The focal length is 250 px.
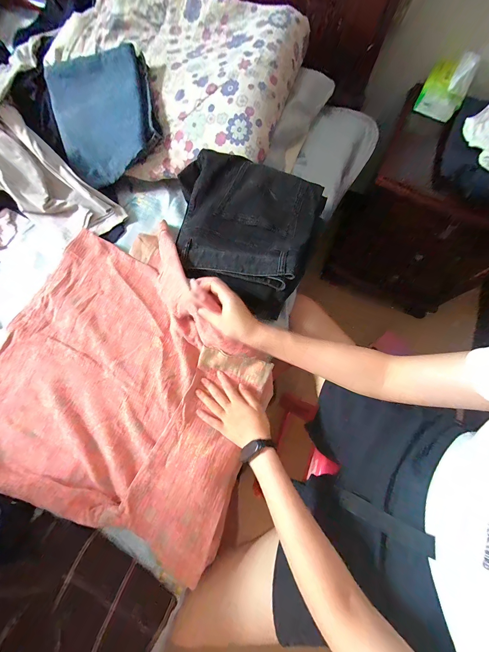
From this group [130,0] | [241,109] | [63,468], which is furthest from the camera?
[130,0]

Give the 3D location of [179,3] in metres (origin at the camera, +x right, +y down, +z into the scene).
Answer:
(-0.144, -0.719, 0.555)

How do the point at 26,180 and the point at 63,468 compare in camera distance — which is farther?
the point at 26,180

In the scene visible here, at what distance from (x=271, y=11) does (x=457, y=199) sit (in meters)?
0.60

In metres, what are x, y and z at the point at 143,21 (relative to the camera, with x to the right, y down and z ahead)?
(-0.224, -0.672, 0.551)

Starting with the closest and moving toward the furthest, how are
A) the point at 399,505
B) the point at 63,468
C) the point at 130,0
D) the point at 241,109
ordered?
the point at 399,505
the point at 63,468
the point at 241,109
the point at 130,0

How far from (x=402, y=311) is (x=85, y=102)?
113.4 cm

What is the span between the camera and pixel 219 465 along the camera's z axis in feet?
1.44

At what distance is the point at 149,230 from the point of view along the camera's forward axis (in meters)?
0.59

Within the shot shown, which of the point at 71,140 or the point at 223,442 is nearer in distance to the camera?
the point at 223,442

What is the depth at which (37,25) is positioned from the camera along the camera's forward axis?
778 millimetres

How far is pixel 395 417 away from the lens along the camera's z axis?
1.419ft

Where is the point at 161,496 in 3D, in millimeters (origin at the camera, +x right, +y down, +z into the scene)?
(-141, 290, 425)

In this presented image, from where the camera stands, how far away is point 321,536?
1.129 ft

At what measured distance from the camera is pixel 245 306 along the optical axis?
39.7 cm

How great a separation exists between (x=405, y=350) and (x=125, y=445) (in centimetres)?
107.0

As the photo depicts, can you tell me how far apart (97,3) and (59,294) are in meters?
0.67

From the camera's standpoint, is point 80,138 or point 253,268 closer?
point 253,268

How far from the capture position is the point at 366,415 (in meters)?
0.48

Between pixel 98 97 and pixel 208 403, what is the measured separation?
2.177ft

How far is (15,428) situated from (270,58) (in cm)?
85.9

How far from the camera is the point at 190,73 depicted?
1.682ft

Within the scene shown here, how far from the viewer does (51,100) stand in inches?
21.74
